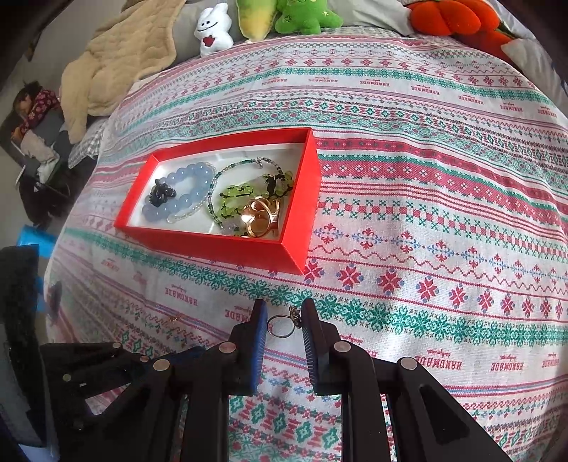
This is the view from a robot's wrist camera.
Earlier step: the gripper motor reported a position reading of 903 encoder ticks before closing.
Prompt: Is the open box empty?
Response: No, it has jewelry in it.

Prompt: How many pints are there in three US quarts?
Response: There are six US pints in three US quarts.

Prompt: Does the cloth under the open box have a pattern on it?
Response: Yes, it is covered in rows of red and green patterns.

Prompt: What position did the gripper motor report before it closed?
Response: It reported 903 encoder ticks.

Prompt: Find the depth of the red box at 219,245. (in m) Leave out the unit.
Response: 0.133

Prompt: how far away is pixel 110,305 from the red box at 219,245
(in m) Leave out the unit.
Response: 0.186

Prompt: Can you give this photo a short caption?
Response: Robot gripper holding a ring near a jewelry box

